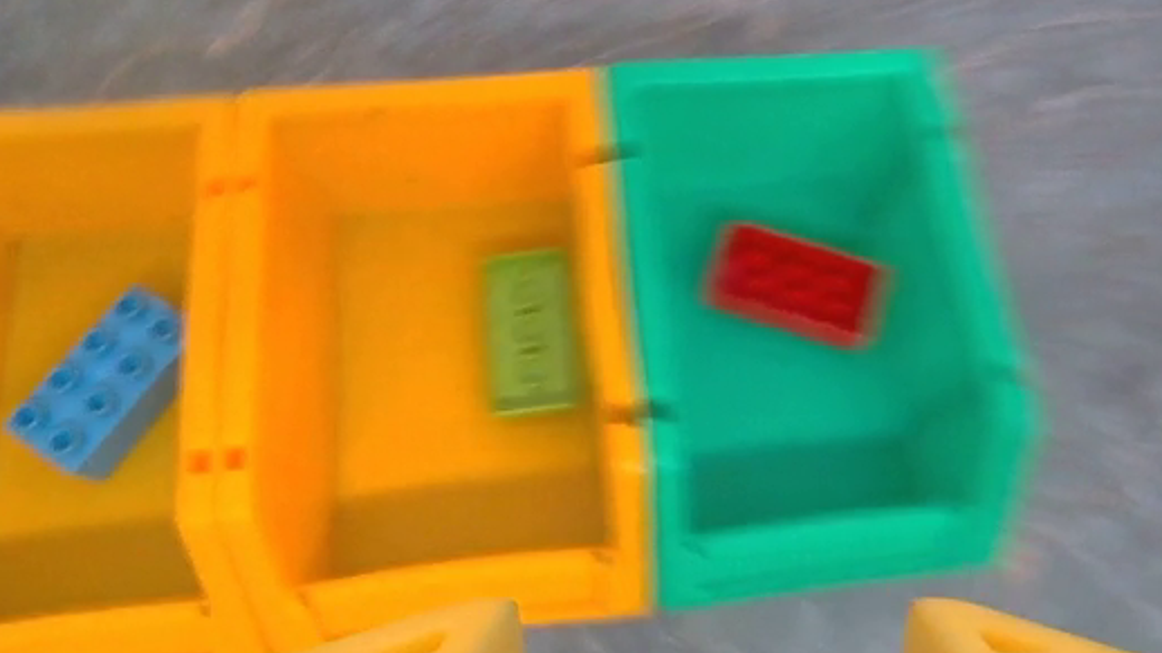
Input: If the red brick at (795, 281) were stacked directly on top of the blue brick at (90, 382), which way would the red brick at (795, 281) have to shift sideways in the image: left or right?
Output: left
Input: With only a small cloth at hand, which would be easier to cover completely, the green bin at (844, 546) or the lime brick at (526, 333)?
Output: the lime brick
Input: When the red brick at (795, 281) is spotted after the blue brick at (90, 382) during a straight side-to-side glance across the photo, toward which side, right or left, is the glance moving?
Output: right
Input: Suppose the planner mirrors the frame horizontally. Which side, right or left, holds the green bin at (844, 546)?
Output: left
